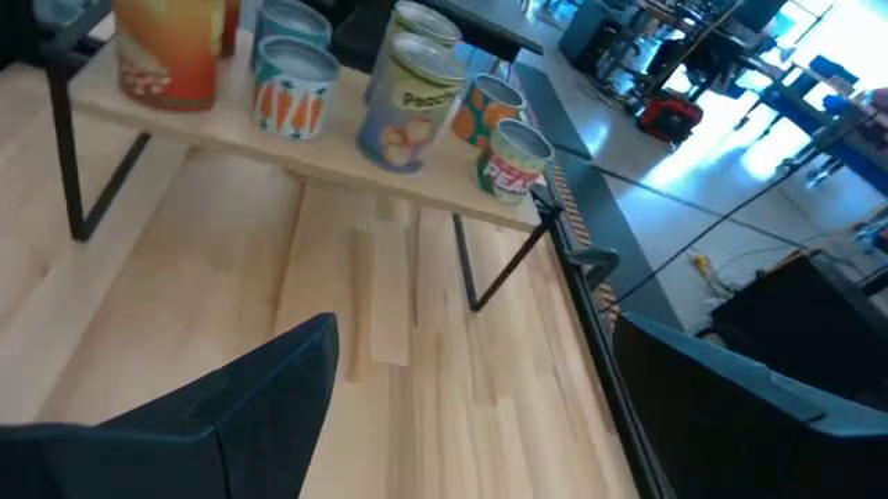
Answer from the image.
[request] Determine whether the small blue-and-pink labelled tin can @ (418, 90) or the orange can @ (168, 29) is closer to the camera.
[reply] The orange can.
